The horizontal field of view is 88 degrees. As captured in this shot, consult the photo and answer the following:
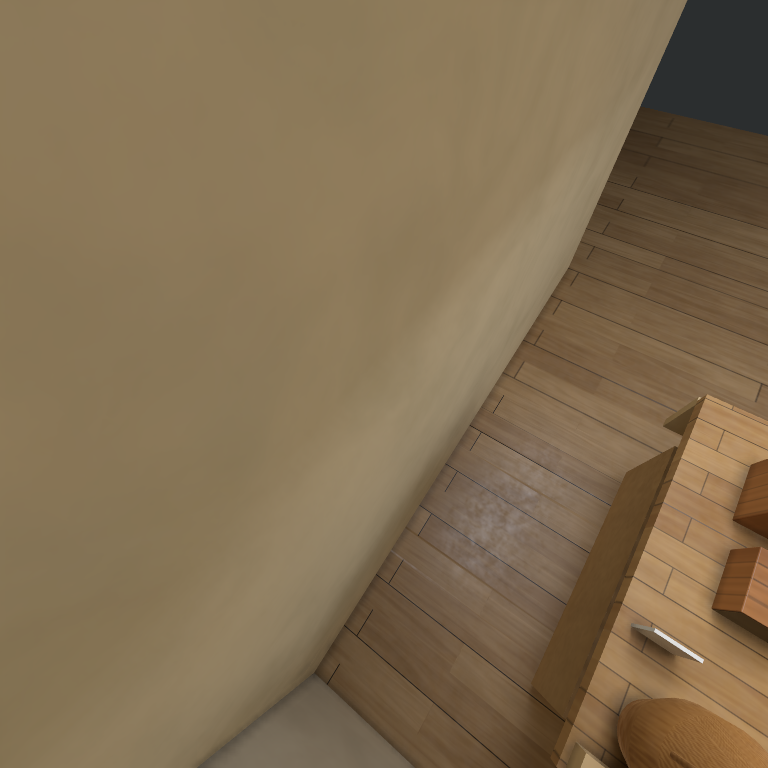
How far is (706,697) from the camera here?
1.088 metres

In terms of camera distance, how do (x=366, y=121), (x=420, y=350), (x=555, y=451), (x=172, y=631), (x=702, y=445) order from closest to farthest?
(x=366, y=121)
(x=172, y=631)
(x=420, y=350)
(x=702, y=445)
(x=555, y=451)

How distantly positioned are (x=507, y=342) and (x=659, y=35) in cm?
122.5

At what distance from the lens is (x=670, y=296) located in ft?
8.542

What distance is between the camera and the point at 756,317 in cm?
247.1

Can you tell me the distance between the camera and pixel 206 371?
341 millimetres

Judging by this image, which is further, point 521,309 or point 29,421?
point 521,309

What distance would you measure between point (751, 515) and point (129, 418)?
5.348 feet

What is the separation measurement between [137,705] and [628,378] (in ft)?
8.644

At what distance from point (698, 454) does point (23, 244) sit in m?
1.763

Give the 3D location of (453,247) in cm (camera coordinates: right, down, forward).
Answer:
(12.3, -24.2, 69.6)

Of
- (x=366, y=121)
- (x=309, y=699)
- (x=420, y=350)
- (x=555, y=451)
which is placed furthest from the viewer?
(x=555, y=451)

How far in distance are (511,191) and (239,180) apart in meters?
0.704

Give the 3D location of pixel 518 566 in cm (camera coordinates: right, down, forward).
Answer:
(68.5, 92.9, 200.2)

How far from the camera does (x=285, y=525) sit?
667 millimetres

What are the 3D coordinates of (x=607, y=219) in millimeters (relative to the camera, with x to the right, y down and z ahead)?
(1680, -1236, 2954)

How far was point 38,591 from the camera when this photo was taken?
0.305 meters

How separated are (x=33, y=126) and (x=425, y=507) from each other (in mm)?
2188

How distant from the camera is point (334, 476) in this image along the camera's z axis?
0.756m

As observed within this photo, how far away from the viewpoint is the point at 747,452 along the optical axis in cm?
135.7

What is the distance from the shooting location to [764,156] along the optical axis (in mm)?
3068

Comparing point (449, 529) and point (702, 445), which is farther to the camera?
point (449, 529)

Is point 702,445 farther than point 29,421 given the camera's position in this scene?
Yes
